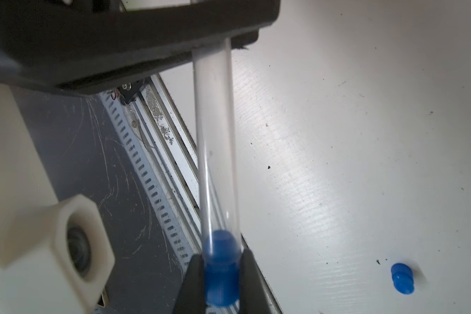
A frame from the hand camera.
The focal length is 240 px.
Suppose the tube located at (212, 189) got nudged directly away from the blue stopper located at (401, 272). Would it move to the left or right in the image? Left
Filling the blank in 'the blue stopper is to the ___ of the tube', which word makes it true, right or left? Right
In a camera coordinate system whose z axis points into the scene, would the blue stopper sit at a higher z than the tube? Yes
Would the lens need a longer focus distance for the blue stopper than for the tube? Yes
